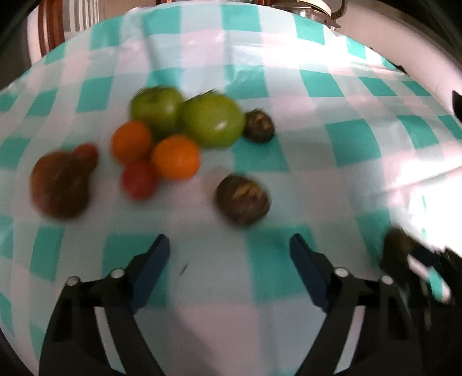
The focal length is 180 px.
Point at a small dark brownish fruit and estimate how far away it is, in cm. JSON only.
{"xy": [239, 197], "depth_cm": 12.2}
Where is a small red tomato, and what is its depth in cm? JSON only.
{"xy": [138, 180], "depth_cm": 12.6}
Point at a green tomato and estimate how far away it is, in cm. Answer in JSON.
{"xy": [212, 119], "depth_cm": 14.1}
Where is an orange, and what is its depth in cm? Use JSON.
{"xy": [175, 158], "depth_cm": 13.4}
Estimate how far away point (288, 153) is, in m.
0.185
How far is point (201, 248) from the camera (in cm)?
12.2
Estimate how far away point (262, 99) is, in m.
0.206
